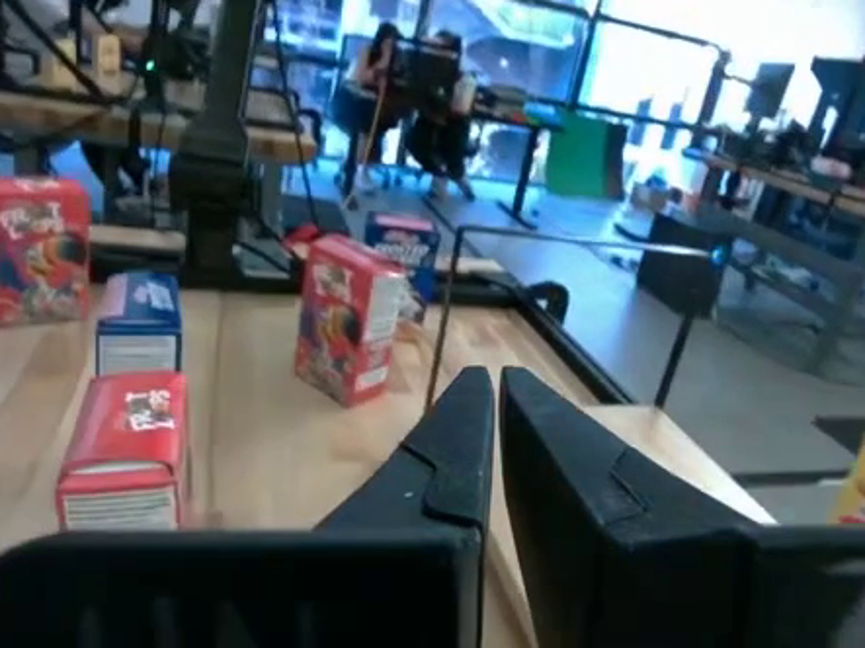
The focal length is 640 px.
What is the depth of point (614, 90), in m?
4.823
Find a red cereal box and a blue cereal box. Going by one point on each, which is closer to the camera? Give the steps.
Red cereal box: at (354, 280), depth ≈ 49.6 cm
Blue cereal box: at (141, 309), depth ≈ 34.3 cm
Comparison: 34.3 < 49.6
Answer: blue cereal box
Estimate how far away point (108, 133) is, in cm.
156.3
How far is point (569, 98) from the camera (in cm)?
479.3
